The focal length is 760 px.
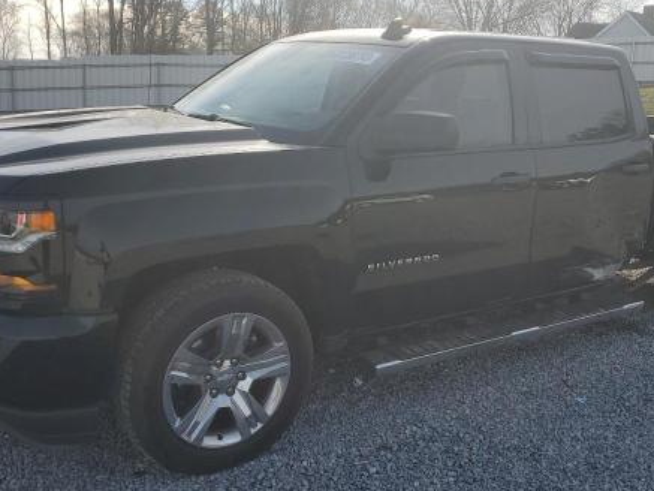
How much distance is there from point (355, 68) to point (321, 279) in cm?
111

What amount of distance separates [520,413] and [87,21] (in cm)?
5421

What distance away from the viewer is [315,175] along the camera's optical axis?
3.27 meters

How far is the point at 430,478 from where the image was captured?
321 cm

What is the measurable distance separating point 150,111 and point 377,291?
1.74 m

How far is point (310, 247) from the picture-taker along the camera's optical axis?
10.7 ft

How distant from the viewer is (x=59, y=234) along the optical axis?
8.96 feet

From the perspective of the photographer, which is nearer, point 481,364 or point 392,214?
point 392,214

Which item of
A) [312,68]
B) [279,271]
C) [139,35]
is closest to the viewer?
[279,271]

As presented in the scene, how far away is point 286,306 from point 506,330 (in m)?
1.46

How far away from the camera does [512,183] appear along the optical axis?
3912 millimetres

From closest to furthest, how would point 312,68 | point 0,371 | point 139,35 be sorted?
1. point 0,371
2. point 312,68
3. point 139,35

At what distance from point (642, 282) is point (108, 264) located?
3.76 m

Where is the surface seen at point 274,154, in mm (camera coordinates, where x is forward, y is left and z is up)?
(3233, 222, 384)

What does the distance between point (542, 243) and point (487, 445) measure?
1200 millimetres

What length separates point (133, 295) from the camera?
3.02 m

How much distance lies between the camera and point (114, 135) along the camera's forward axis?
10.8ft

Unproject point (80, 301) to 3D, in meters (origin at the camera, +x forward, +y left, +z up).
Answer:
(2.80, 0.90, -0.21)

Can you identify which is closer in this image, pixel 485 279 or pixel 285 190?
pixel 285 190

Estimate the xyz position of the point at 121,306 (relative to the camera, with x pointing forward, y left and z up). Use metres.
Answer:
(2.94, 0.79, -0.23)

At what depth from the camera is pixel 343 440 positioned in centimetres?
350

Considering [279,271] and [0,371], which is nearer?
[0,371]

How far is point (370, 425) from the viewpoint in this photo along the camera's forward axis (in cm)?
365
